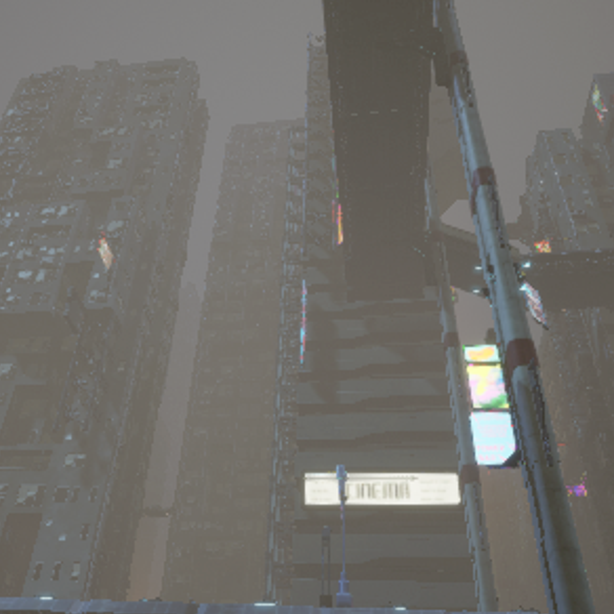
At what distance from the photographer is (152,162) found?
76.6 m

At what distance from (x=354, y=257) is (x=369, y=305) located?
6.02m

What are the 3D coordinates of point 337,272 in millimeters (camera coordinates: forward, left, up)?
(59391, -2381, 2944)

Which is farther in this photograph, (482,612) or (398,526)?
(398,526)

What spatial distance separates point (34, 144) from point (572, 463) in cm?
6660

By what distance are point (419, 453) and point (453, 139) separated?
40170 millimetres

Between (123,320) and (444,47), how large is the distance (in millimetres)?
37783

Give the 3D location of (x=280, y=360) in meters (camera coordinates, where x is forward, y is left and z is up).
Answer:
(58.91, 2.55, -4.78)

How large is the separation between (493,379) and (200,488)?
59772 mm

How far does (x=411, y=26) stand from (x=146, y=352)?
135 feet

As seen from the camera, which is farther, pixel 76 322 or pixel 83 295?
pixel 83 295

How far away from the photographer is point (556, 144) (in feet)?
217

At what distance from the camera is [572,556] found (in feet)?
62.4

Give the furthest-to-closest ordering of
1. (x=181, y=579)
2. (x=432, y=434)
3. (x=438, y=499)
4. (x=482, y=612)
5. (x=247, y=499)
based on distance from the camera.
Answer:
(x=247, y=499), (x=181, y=579), (x=432, y=434), (x=438, y=499), (x=482, y=612)

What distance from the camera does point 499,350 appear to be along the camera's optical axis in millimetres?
24368

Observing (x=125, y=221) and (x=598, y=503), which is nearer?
(x=598, y=503)

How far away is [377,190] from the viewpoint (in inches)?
1862

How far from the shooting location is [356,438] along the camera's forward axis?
4901 centimetres

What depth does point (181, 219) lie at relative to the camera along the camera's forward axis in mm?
78861

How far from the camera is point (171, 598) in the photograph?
228 feet

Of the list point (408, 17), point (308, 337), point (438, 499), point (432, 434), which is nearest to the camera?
point (408, 17)

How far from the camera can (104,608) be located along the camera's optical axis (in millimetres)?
32043

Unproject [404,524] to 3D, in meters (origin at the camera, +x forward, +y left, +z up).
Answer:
(46.07, -6.40, -14.80)
